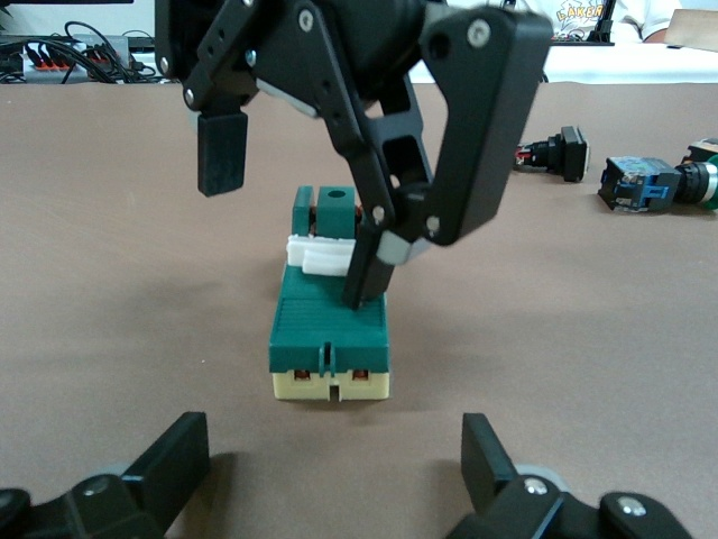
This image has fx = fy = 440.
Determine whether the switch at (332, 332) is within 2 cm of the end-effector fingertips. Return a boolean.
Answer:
false
